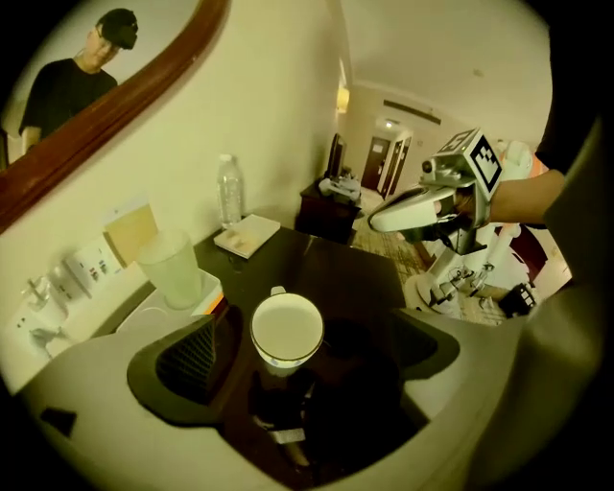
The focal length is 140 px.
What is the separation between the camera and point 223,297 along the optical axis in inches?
9.54

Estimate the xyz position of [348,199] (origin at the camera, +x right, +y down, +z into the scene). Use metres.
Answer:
(0.372, -0.346, 1.102)

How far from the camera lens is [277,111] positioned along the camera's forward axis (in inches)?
19.46

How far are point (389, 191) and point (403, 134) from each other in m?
1.689

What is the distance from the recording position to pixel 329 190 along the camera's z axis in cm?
105.9

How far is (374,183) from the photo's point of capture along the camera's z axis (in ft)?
13.689

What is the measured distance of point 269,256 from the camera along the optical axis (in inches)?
14.10

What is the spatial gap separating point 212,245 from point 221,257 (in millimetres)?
65

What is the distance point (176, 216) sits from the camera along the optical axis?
0.278 m

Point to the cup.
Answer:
[285,330]

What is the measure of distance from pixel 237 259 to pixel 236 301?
0.118 meters

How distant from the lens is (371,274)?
1.146 feet

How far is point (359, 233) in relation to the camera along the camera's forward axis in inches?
82.17

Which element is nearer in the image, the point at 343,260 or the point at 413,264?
the point at 343,260

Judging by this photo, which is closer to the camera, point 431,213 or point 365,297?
point 431,213

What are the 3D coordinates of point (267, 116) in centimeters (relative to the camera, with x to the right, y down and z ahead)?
(-13.5, -49.4, 45.0)

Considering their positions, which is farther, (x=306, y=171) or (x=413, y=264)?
(x=413, y=264)

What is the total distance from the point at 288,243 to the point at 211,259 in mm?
209
